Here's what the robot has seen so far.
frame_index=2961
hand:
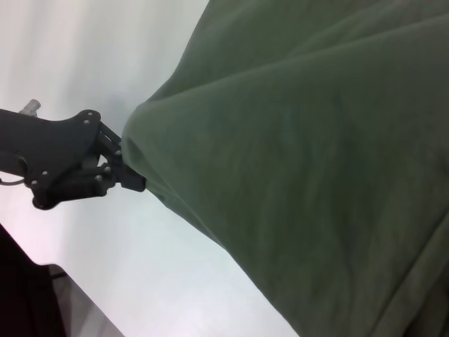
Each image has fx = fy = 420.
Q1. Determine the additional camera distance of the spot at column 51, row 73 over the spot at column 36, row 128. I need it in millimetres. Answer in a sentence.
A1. Behind the spot at column 36, row 128, at a greater camera distance, sits the spot at column 51, row 73, by 177 mm.

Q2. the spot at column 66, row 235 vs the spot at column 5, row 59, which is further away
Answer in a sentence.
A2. Given the spot at column 66, row 235 and the spot at column 5, row 59, the farther one from the lens is the spot at column 5, row 59.

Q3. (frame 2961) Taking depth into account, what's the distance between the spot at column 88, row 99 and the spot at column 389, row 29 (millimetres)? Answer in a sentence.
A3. Going straight from the spot at column 88, row 99 to the spot at column 389, row 29 covers 297 mm.

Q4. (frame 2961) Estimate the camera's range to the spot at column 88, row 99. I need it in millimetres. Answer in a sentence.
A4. In camera coordinates, the spot at column 88, row 99 has a depth of 425 mm.

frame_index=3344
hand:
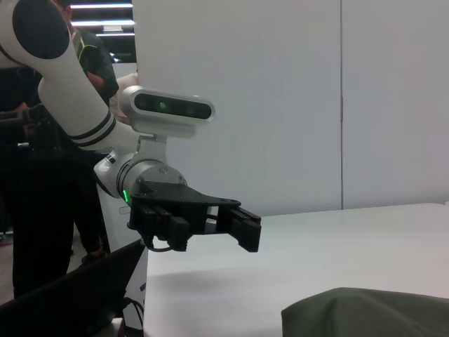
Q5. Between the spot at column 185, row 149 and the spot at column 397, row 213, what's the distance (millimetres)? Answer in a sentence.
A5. The spot at column 397, row 213 lies at a distance from the spot at column 185, row 149 of about 425 mm.

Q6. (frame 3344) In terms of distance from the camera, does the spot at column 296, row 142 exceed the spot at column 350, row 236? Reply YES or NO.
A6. YES

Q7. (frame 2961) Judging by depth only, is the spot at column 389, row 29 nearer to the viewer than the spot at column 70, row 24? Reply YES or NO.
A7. YES

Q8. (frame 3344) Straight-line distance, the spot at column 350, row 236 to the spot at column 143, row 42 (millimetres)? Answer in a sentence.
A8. The distance from the spot at column 350, row 236 to the spot at column 143, row 42 is 502 mm.

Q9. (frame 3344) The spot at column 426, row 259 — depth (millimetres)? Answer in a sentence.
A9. Seen from the camera, the spot at column 426, row 259 lies at a depth of 567 mm.

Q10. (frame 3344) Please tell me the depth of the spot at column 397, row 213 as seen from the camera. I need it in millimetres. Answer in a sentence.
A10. The camera sees the spot at column 397, row 213 at a depth of 813 mm.

